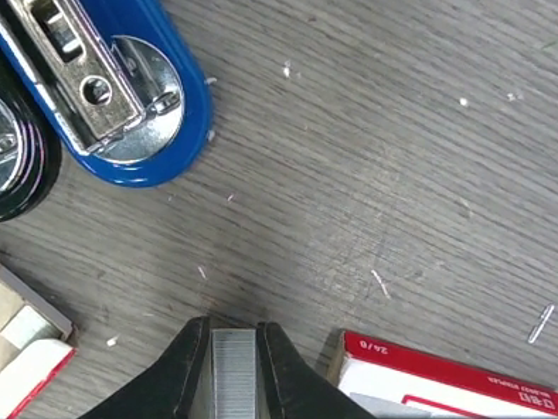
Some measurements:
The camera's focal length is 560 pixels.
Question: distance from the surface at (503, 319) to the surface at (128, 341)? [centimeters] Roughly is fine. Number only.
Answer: 11

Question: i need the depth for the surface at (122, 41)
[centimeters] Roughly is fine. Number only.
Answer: 13

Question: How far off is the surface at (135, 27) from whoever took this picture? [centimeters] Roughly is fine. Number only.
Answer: 13

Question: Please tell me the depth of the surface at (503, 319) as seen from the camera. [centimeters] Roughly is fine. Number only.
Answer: 16

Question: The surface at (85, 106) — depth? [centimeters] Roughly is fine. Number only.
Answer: 11

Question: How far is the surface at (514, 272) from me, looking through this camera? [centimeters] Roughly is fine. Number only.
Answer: 16

